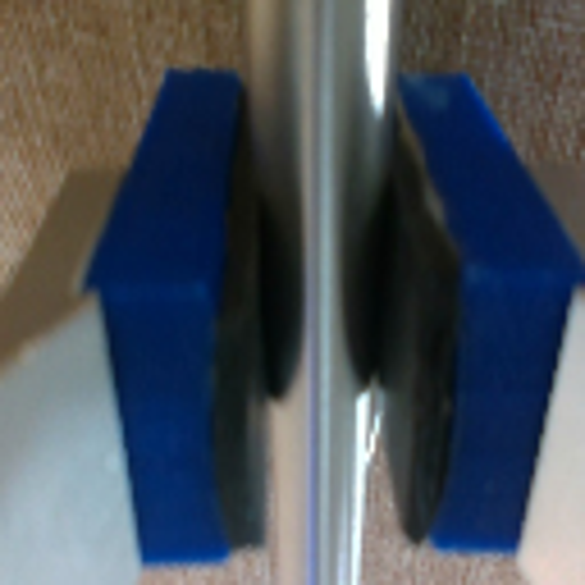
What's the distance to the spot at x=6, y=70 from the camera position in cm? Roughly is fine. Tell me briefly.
Close to 23 centimeters.
